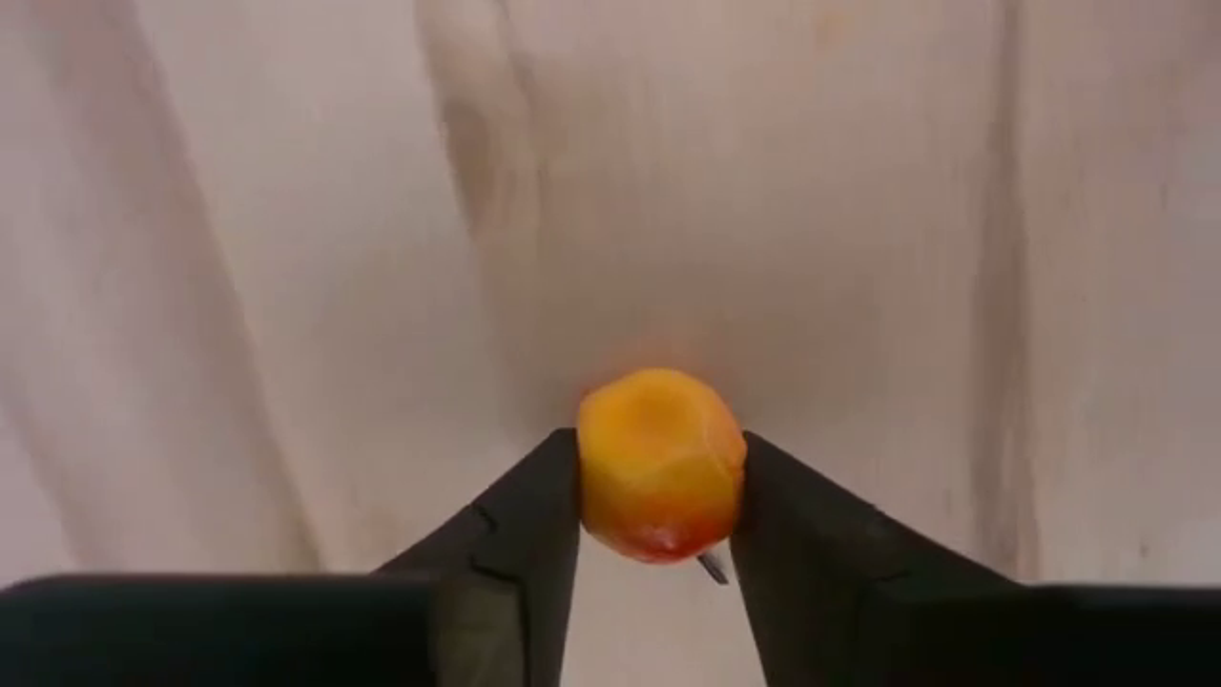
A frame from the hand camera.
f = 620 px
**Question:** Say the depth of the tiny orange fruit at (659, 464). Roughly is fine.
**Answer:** 0.09 metres or so.

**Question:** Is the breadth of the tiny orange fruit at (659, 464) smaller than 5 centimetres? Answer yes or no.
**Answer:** Yes

